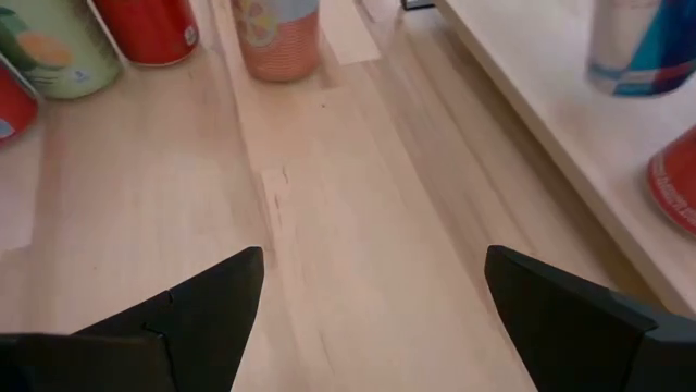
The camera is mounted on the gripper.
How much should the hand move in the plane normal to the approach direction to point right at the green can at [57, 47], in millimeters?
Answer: Move the gripper 205 mm left and 69 mm up.
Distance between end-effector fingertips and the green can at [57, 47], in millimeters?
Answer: It measures 268 mm.
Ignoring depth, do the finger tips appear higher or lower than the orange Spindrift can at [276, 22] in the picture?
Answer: The finger tips are lower in the picture.
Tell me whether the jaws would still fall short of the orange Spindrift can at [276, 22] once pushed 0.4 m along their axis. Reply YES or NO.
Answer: NO.
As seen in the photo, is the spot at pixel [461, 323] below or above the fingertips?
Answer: In the photo, the spot at pixel [461, 323] is below the fingertips.
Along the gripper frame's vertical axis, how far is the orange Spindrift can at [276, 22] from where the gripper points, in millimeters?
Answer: It's 85 mm up.
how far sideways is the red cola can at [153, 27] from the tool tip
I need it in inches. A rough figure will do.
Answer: 6 in left, more or less.
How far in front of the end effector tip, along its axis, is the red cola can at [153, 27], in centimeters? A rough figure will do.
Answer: Still 20 cm.
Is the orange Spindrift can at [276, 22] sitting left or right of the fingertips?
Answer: For the orange Spindrift can at [276, 22], it's left.
